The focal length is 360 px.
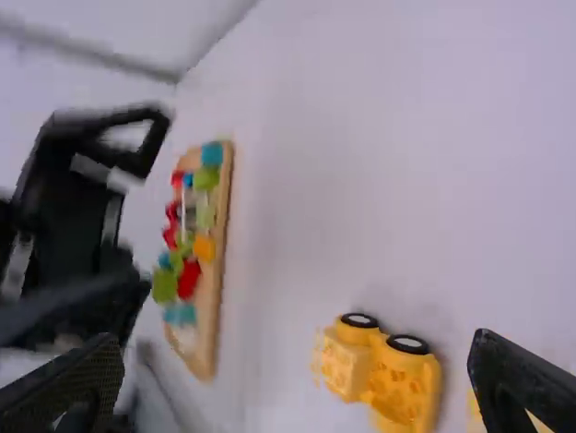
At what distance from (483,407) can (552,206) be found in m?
0.140

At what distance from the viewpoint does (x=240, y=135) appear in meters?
0.528

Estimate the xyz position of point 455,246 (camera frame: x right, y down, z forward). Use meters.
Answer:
(0.106, 0.019, 0.227)

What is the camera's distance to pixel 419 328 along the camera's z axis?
245mm

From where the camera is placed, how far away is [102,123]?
205mm

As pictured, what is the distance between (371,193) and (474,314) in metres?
0.119

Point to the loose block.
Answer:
[474,425]

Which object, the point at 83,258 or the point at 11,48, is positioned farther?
the point at 11,48

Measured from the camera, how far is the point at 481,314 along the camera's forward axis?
210 millimetres

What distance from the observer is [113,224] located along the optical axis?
0.247 m

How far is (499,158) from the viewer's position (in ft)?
0.683

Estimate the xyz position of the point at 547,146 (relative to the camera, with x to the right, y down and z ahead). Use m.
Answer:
(0.137, -0.037, 0.187)

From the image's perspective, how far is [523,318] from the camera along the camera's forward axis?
0.190 metres

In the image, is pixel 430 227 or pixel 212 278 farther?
pixel 212 278

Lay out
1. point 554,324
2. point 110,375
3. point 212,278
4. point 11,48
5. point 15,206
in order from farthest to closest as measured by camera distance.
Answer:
point 11,48, point 212,278, point 15,206, point 554,324, point 110,375

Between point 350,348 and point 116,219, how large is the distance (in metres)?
0.186

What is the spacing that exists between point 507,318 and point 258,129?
1.203 feet

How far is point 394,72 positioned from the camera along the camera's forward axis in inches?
11.13

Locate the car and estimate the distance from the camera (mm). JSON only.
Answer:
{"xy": [378, 371], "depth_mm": 245}
